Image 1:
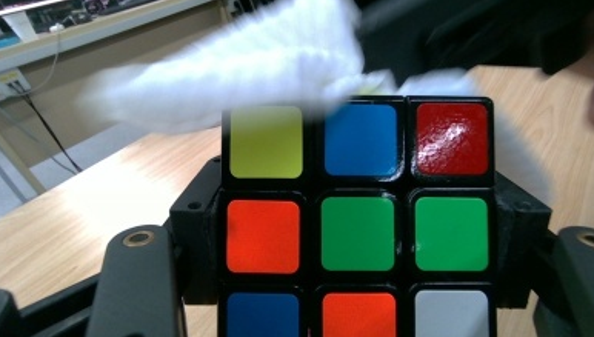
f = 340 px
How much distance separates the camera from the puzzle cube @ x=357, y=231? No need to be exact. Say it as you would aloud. Seven centimetres
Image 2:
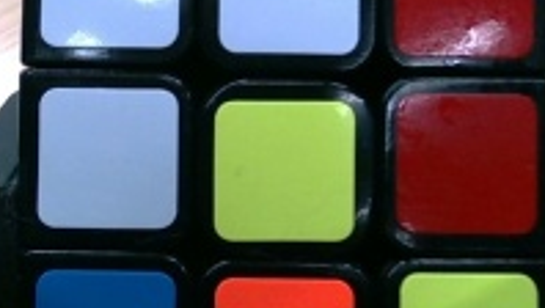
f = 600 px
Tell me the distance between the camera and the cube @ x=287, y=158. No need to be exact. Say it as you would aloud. Seven centimetres
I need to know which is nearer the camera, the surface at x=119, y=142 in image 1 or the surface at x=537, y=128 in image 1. The surface at x=537, y=128 in image 1
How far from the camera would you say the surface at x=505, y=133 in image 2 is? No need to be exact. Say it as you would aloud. Seven centimetres
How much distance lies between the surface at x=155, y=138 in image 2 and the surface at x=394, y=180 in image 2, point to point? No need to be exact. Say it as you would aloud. Three centimetres
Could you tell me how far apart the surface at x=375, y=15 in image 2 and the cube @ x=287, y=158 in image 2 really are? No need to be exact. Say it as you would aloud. Two centimetres
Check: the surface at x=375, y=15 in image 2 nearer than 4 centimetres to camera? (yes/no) No
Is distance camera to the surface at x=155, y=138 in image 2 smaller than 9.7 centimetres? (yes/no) Yes
